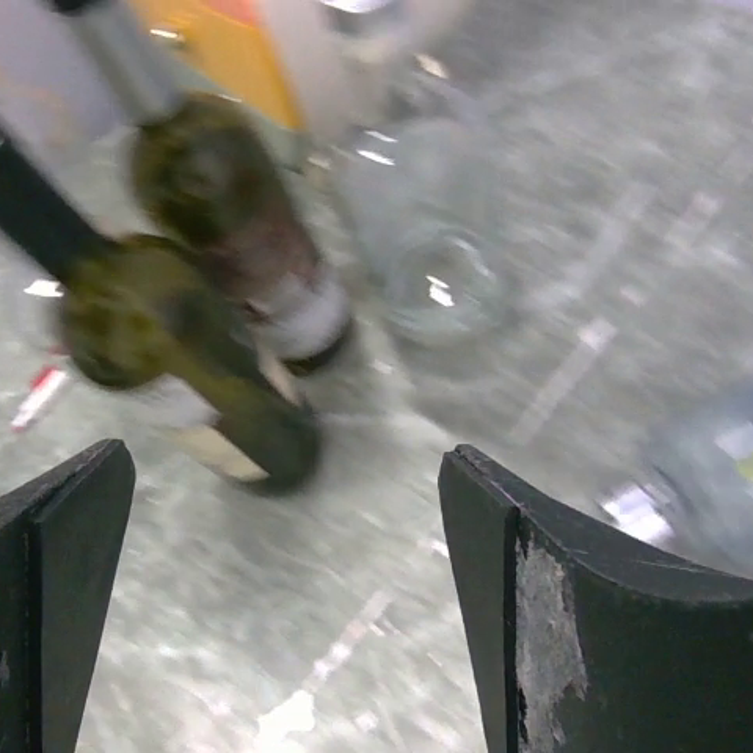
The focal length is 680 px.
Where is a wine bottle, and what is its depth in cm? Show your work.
Location: (154, 333)
Edge pixels: (67, 349), (179, 248)
Size in pixels = sqrt((179 - 67)^2 + (349 - 248)^2) = 151 px
Physical size: about 6.5 cm
Depth = focal length * physical size / size in pixels = 680 * 6.5 / 151 = 29.3 cm
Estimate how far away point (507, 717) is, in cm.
9.9
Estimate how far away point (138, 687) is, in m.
0.419
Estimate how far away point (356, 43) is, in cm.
29.1
